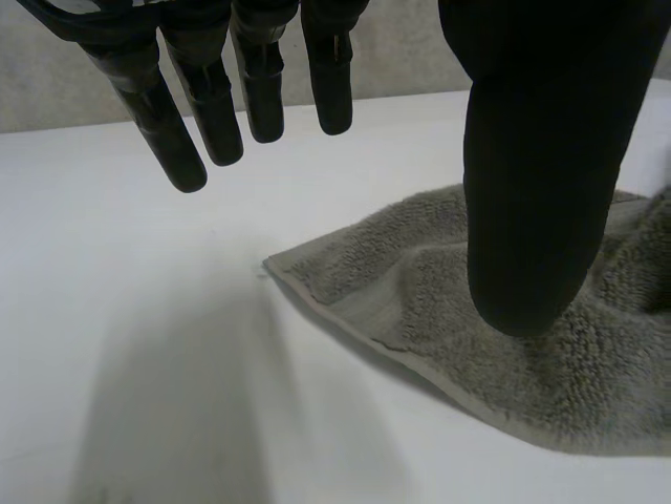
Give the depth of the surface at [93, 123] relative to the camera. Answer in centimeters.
Roughly 58.5 centimeters.

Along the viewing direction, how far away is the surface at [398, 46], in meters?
Roughly 0.662 meters.

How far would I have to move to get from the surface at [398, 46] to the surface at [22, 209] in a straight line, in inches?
Roughly 22.3 inches.

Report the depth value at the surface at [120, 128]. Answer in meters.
Roughly 0.569 meters.

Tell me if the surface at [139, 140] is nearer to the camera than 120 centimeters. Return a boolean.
True

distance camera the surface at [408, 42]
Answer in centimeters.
Roughly 66.4 centimeters.

